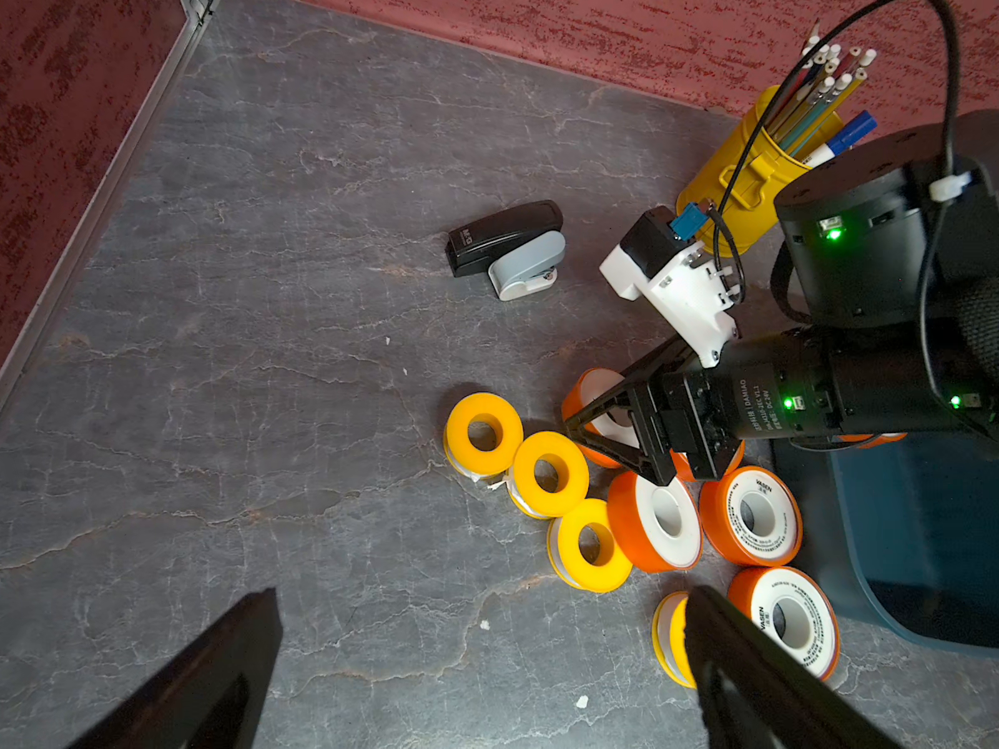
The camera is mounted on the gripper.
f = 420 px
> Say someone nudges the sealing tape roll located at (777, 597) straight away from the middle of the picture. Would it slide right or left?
right
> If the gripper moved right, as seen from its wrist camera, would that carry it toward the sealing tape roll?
yes
